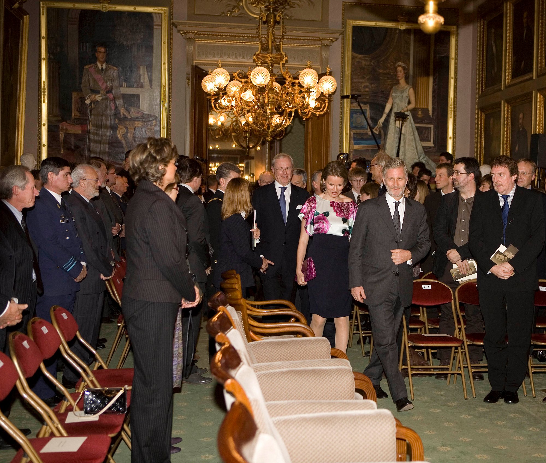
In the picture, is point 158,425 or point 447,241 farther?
point 447,241

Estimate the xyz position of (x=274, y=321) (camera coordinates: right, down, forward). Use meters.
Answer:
(0.02, 1.03, 6.55)

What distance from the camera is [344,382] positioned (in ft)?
9.80

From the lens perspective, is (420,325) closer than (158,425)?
No

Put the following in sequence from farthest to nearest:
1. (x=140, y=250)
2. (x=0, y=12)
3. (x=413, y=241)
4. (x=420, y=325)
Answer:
(x=0, y=12)
(x=420, y=325)
(x=413, y=241)
(x=140, y=250)

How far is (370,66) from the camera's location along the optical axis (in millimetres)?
11836

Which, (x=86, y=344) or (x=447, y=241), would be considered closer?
(x=86, y=344)

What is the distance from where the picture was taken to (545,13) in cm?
934

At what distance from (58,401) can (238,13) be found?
9.02 meters

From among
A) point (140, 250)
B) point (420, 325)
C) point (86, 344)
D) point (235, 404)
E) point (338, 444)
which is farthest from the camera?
point (420, 325)

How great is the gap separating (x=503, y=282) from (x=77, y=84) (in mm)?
9311

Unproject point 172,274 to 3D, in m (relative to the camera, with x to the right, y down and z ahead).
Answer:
(-0.50, 0.22, 2.88)

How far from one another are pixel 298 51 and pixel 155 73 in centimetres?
288

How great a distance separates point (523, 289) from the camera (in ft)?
14.7

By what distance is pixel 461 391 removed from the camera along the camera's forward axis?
191 inches

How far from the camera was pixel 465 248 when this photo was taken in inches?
201

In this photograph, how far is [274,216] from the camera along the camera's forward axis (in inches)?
226

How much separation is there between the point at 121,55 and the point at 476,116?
287 inches

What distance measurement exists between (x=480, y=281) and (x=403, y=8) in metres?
8.82

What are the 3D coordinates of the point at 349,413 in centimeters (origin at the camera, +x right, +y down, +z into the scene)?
(30, 73, 229)

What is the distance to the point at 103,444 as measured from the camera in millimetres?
2531

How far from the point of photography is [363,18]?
11.7 metres

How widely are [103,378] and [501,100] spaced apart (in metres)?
9.71
